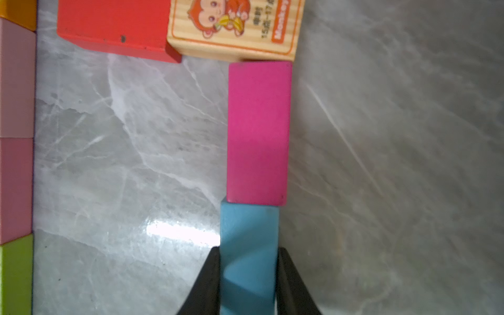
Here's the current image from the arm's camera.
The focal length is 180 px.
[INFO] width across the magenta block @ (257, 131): 3 cm.
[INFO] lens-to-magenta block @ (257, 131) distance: 8 cm.
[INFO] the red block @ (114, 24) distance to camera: 9 cm.
